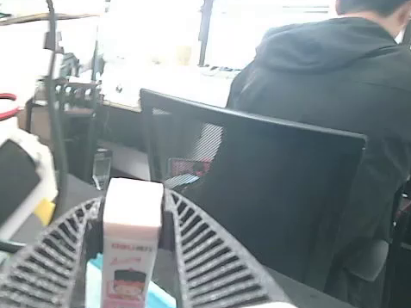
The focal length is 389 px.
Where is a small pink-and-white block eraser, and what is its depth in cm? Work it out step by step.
Pixel: (130, 266)
Edge pixels: (102, 248), (156, 255)
Size in the image = sqrt((156 - 102)^2 + (255 - 248)^2) = 54 px
True size ≈ 1.8 cm
Distance = focal length * true size / size in the image = 389 * 1.8 / 54 = 13.0 cm
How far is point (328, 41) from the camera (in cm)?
75.8
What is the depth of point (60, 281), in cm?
9.0
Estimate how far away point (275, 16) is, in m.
2.20
